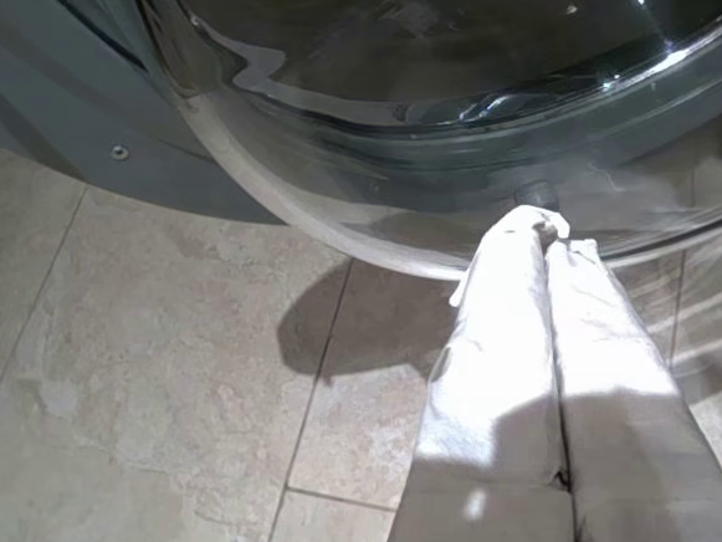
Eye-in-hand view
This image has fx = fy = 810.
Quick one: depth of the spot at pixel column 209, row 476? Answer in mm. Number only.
781
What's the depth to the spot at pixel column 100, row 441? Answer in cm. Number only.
82.5
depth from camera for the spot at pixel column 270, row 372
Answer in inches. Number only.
32.0
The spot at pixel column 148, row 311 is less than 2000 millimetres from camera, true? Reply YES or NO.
YES
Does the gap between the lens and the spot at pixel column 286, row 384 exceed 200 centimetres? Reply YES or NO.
NO
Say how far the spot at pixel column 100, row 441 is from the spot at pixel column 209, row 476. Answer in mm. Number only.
122
